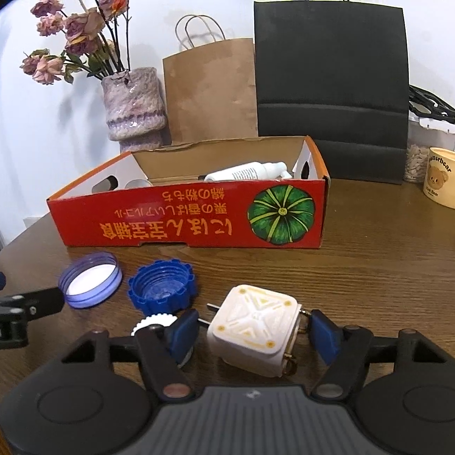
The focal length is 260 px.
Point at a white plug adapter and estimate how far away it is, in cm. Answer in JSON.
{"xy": [252, 332], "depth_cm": 11.8}
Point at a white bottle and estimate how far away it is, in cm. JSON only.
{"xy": [252, 171], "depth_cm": 24.0}
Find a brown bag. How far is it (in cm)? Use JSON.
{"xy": [209, 81], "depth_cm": 41.2}
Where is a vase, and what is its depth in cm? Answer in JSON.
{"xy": [135, 117], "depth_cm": 42.9}
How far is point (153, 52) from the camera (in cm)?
43.5
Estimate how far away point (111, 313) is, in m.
0.188
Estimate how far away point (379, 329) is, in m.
0.160
